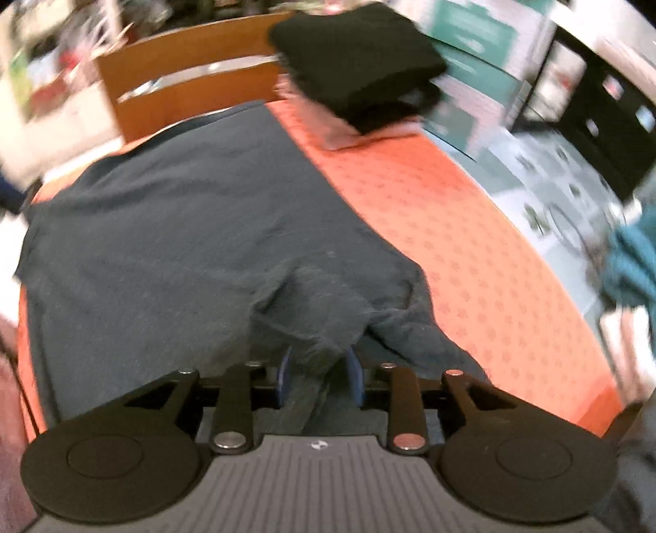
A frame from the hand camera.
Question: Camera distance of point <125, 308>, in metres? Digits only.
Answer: 0.226

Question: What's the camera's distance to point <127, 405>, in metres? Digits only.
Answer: 0.066

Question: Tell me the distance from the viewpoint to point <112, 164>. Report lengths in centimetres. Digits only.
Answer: 30.7

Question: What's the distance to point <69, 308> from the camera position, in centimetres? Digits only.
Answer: 21.8

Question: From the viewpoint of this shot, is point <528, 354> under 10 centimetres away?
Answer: no

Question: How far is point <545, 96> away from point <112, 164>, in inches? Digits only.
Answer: 31.2

